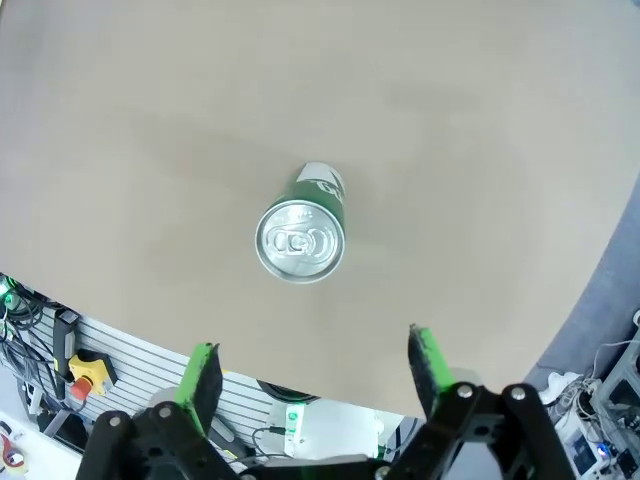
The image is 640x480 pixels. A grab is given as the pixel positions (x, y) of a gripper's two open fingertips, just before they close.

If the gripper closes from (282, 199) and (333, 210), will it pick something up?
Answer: No

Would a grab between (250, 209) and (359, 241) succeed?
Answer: Yes

